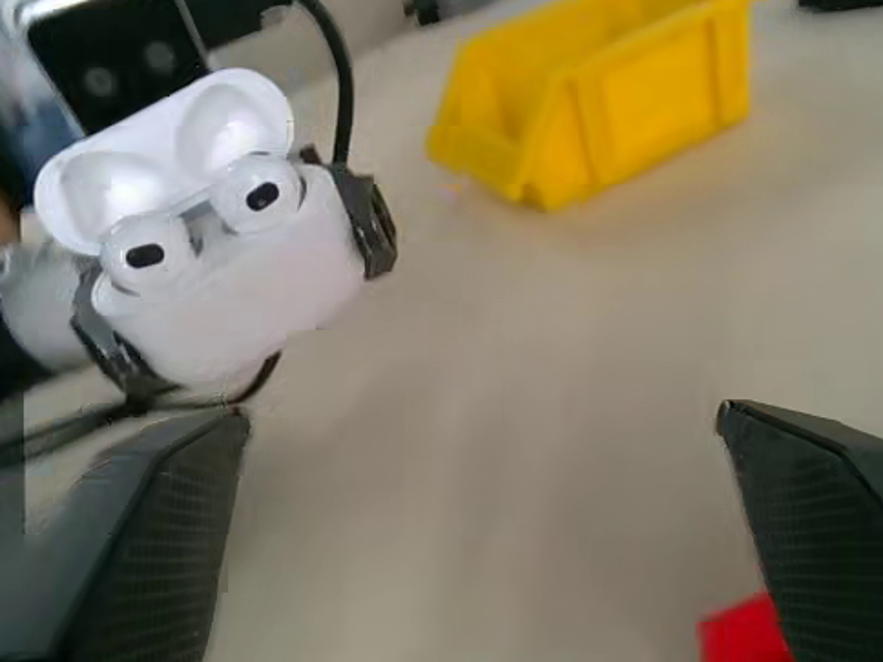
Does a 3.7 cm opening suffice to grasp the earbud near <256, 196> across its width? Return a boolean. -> True
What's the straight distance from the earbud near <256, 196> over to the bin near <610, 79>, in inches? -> About 11.7 in.
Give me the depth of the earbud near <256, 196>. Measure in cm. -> About 14.1 cm.
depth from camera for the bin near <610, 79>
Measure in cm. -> About 38.0 cm.
